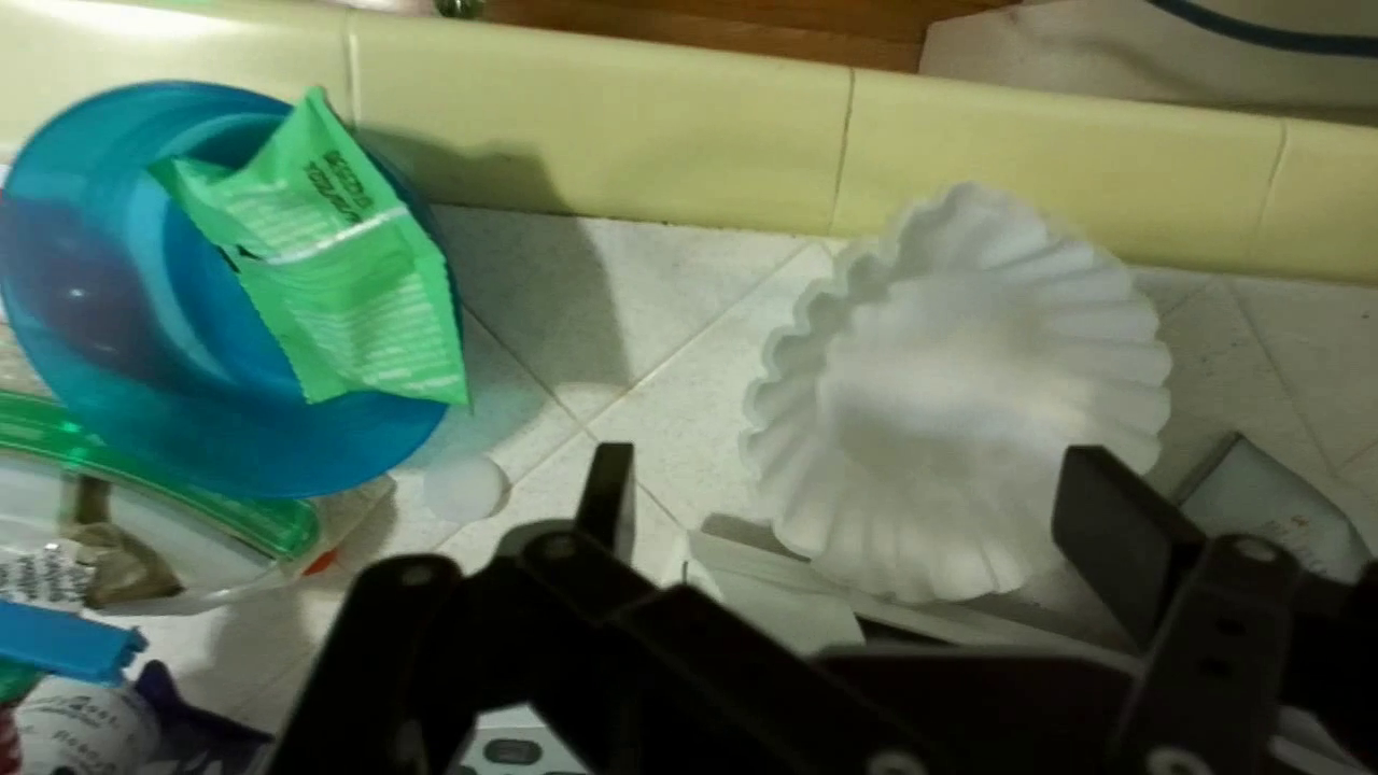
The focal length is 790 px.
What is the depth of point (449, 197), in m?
0.255
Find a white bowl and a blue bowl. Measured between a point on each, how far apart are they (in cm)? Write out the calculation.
White bowl: at (959, 366), depth: about 29.6 cm
Blue bowl: at (247, 442), depth: about 25.6 cm
Gap across the image: about 24.5 cm
Depth gap = 29.6 - 25.6 = 4.0 cm
Straight-line distance = sqrt(gap across the image^2 + depth gap^2) = sqrt(24.5^2 + 4.0^2) = 24.8 cm
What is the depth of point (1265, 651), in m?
0.088
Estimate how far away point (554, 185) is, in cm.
25.6
